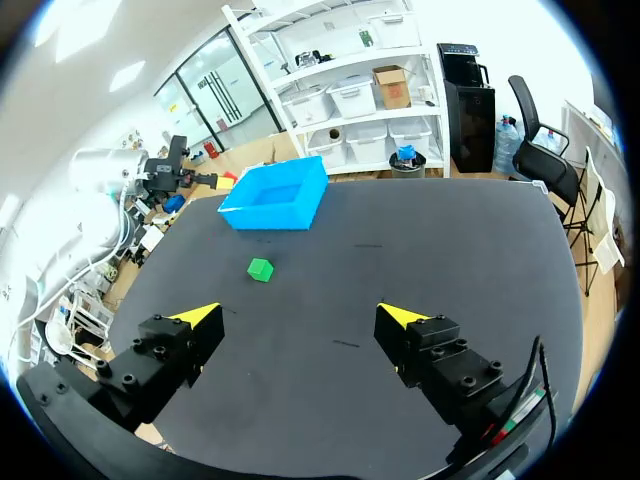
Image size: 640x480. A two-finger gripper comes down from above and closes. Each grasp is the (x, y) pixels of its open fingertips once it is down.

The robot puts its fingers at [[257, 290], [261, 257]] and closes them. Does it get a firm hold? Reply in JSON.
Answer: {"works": true}

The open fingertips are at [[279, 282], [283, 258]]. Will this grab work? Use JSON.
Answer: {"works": false, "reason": "misses"}

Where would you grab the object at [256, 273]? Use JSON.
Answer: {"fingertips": [[252, 288], [273, 257]]}

